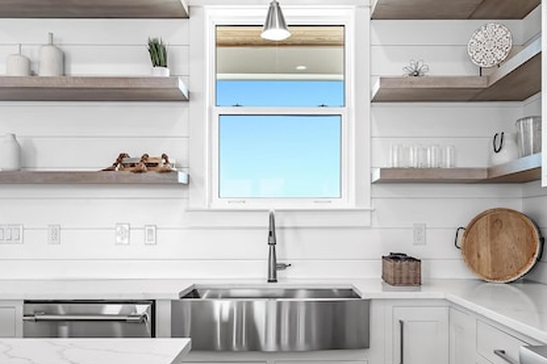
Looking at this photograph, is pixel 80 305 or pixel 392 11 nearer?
pixel 80 305

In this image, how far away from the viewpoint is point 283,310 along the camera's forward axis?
2702 millimetres

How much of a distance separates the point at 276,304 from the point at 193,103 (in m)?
1.30

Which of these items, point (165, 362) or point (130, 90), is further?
point (130, 90)

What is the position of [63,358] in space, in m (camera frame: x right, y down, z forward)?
(-0.46, 0.38, 1.33)

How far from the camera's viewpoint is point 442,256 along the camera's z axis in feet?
11.1

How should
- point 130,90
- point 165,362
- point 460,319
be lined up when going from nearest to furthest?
point 165,362
point 460,319
point 130,90

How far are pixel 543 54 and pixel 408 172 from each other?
3.24ft

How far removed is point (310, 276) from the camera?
3.38 m

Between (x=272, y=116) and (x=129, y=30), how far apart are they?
93 centimetres

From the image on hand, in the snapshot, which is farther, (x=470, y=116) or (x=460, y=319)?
(x=470, y=116)

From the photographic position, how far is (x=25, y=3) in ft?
10.6

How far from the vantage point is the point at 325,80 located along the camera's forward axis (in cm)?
352

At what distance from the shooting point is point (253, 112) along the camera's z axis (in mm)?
3486

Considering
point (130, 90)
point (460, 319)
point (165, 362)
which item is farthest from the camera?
point (130, 90)

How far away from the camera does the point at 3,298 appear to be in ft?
9.15

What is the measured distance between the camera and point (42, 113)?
11.3ft

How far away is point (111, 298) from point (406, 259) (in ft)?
4.73

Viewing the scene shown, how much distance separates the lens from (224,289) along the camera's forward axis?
125 inches

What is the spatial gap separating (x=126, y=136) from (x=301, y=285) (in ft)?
4.24

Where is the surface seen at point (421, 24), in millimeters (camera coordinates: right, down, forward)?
(831, -885, 3422)

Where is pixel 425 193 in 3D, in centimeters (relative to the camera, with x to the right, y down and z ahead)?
(85, 7, 339)

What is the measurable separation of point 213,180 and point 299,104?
2.16ft
